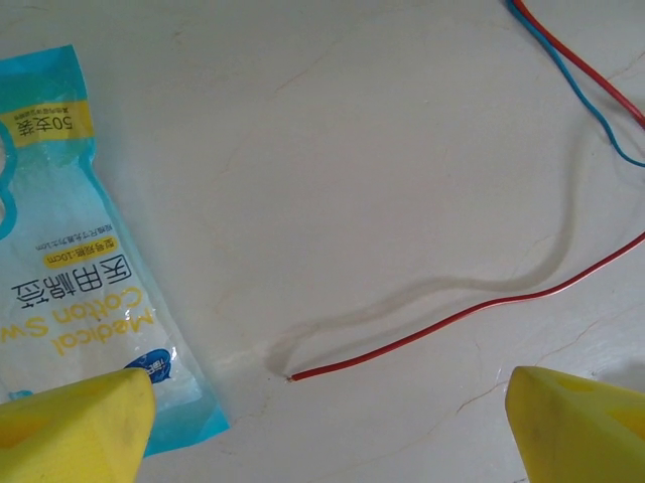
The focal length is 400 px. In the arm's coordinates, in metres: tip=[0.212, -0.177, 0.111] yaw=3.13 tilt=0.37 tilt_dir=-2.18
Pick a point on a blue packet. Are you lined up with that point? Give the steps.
Blue packet: pixel (71, 272)
Spot straight below the gripper: (284, 286)
Gap right in the image ~ -0.084 m
Gap up in the image ~ 0.016 m
Image right, in the arm's axes = (cos(yaw), sin(yaw)) = (cos(3.13), sin(3.13)) = (-1.000, 0.012)
Image up, in the arm's axes = (-sin(yaw), cos(yaw)) = (-0.012, -1.000)
Move = gap right * image right + gap up * image up = -0.084 * (-1.000, 0.012) + 0.016 * (-0.012, -1.000) = (0.084, -0.017) m
Target = tip + move = (0.212, -0.177) + (0.084, -0.017) = (0.296, -0.194) m
Distance to move = sqrt(0.084**2 + (-0.017)**2) = 0.086 m
Lined up (within 0.02 m)? 0.086 >= 0.02, so no
